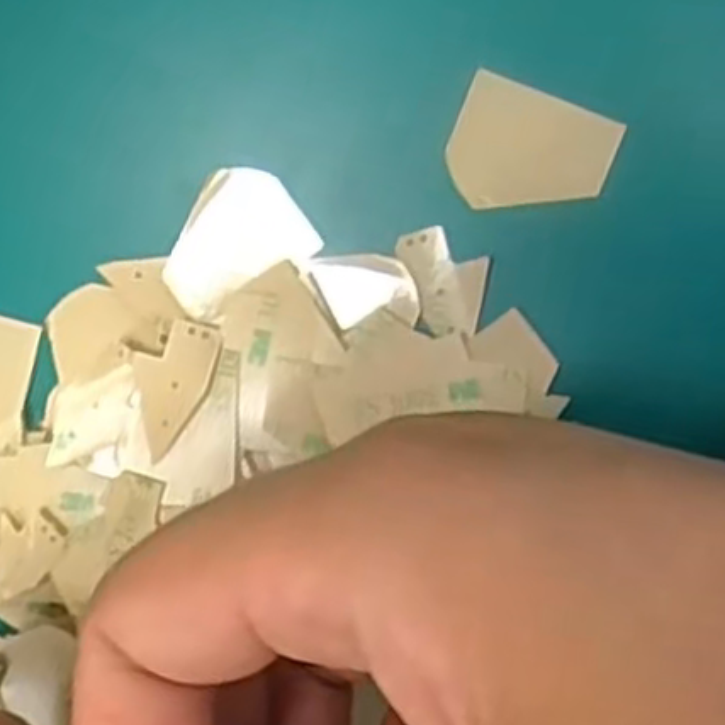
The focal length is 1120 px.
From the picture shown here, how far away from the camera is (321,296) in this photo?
8.39 inches

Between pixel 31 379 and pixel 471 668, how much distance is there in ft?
0.45

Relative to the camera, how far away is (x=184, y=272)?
8.52 inches

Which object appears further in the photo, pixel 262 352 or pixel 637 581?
pixel 262 352

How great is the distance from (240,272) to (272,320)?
0.01 meters

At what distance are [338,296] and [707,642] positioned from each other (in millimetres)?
120

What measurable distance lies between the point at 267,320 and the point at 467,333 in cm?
3.8

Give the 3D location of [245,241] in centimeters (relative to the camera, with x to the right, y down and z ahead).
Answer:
(-2.2, -2.3, 21.3)

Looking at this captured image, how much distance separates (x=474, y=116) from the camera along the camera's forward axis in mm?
205

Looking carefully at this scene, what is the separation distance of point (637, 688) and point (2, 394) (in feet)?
0.52

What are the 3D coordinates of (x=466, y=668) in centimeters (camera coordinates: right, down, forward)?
(1.1, 3.1, 11.5)

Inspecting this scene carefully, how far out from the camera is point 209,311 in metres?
0.21

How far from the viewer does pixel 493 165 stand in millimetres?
205

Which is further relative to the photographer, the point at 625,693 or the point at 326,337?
the point at 326,337

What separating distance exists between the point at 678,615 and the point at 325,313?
11.7 cm

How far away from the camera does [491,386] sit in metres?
0.21

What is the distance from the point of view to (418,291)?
211mm

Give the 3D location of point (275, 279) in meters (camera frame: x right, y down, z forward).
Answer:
(-0.016, -0.016, 0.213)

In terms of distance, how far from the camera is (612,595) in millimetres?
109

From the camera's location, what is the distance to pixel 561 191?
20.4 centimetres
